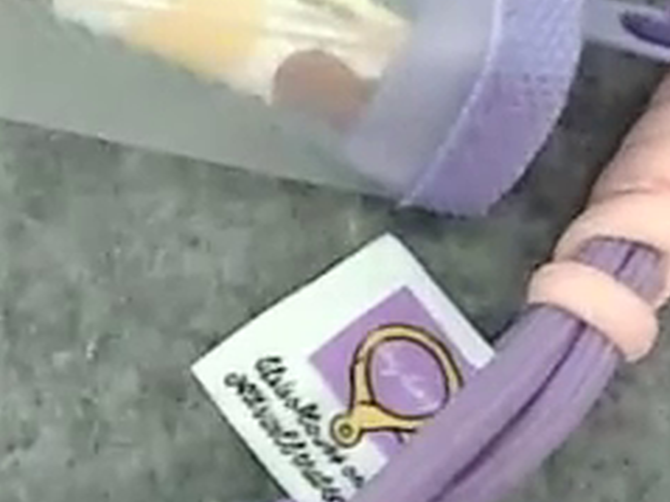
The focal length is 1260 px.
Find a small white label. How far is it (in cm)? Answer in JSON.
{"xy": [346, 374], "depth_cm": 14.4}
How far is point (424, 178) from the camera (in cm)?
14.0
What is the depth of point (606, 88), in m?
0.15
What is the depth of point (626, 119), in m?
0.15
